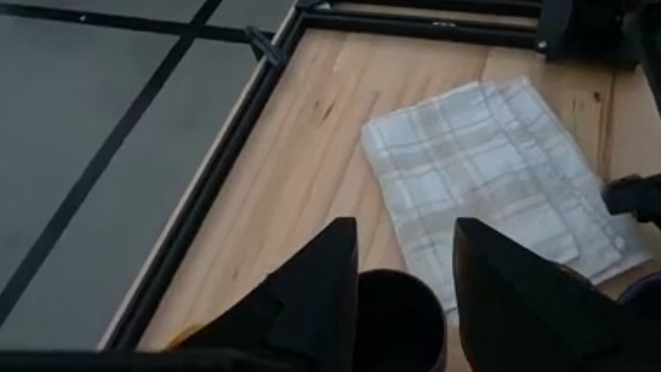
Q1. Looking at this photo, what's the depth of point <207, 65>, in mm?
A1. 2081

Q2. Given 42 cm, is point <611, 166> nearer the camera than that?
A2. No.

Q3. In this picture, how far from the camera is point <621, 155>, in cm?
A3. 54.5

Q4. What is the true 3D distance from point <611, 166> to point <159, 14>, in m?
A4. 2.153

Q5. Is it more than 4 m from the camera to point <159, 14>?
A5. No.

